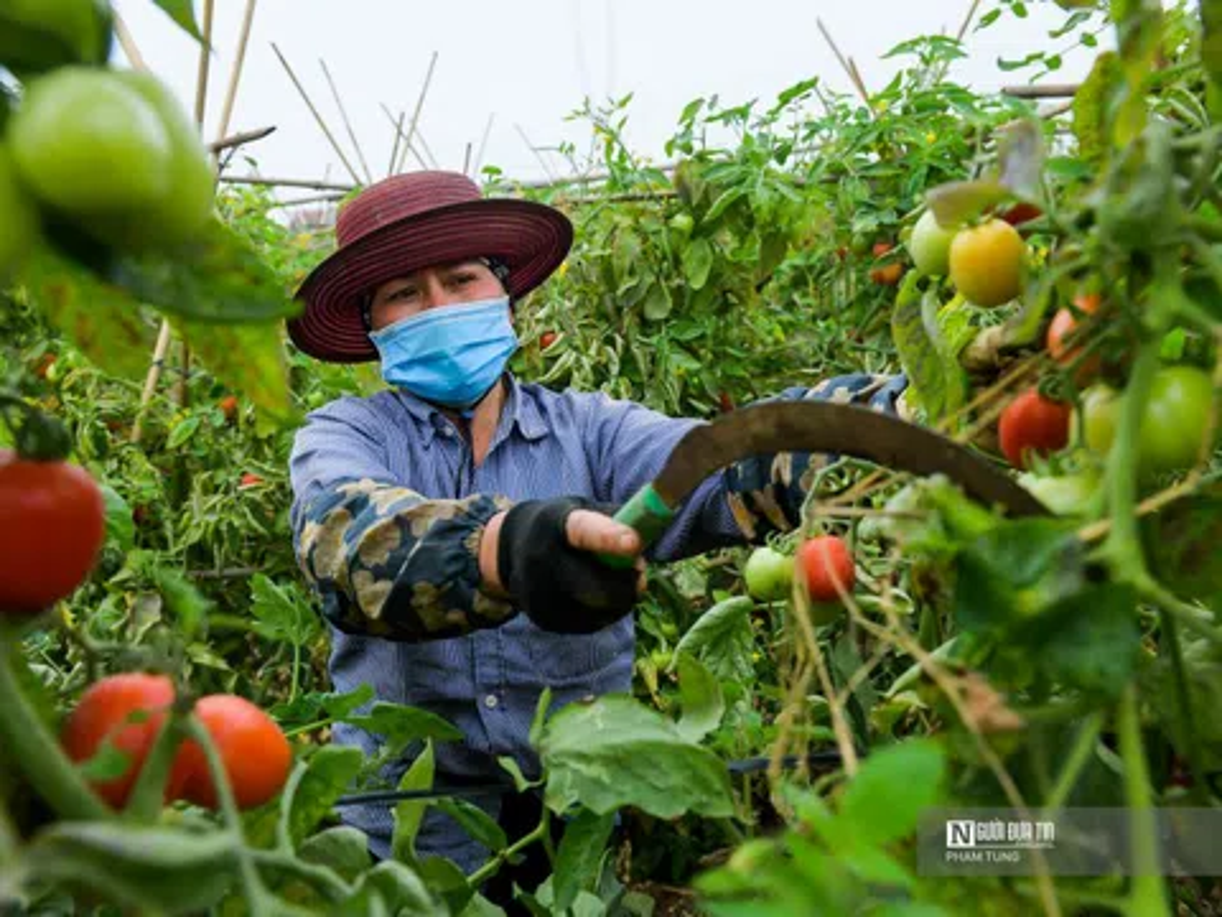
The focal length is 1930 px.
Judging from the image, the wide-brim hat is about 0.34 m long.
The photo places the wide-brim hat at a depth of 2.20 m.
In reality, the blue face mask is 0.15 m wide.
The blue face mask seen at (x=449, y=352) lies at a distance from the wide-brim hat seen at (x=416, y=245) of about 0.14 m.
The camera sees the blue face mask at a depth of 2.16 m.
